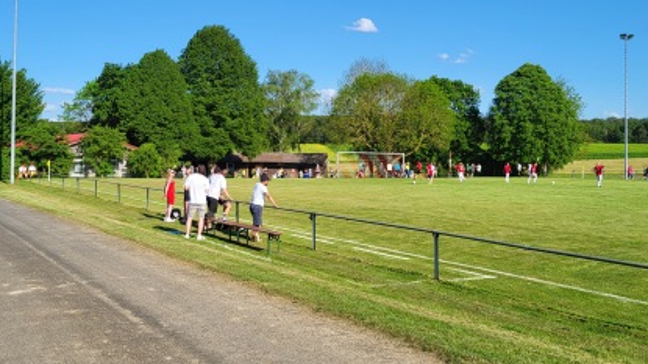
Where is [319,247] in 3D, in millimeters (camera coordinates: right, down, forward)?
(-118, 1598, 16458)

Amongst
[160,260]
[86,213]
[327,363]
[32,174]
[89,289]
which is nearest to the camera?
[327,363]

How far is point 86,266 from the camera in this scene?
11.7 metres

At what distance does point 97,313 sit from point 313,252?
298 inches

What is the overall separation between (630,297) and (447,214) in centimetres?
1325

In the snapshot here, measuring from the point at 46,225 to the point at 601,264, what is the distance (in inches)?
562

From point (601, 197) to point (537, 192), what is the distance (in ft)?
15.4

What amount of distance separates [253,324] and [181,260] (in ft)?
16.6

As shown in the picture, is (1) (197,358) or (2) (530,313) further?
(2) (530,313)

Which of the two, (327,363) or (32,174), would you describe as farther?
(32,174)

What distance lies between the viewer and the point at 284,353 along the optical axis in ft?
21.9

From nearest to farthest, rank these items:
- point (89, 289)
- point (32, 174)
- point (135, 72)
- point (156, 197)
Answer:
1. point (89, 289)
2. point (156, 197)
3. point (32, 174)
4. point (135, 72)

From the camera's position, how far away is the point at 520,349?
6.94m

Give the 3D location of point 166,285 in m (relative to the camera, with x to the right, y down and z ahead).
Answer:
(-2.38, 1.55, 10.11)

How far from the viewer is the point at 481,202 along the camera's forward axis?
30.8 meters

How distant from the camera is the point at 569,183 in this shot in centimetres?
5482

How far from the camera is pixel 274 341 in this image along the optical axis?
23.4 ft

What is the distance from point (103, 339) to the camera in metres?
7.09

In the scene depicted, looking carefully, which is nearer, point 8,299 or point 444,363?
point 444,363

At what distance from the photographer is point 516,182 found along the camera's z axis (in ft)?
194

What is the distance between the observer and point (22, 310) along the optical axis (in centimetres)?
843

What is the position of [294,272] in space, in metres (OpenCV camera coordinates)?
(-0.52, 1.57, 11.68)

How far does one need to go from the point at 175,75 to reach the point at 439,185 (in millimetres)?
39957
